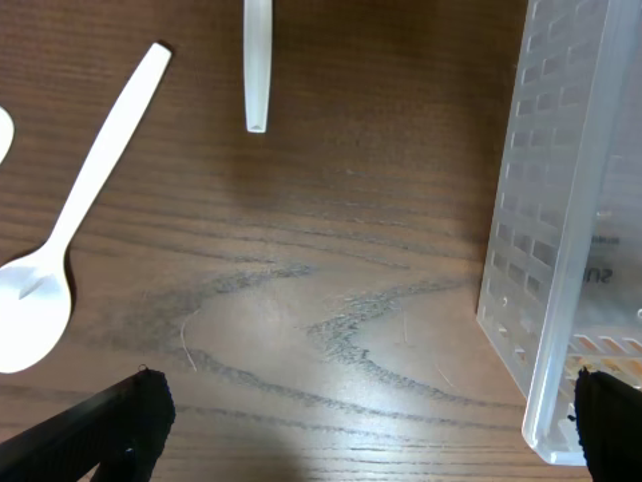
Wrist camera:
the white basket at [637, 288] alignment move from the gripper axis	14.0 cm to the right and 4.9 cm down
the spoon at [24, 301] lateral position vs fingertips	15.2 cm to the left
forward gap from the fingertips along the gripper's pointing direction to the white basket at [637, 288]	12.1 cm
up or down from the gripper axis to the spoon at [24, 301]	down
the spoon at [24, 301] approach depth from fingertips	8.8 cm
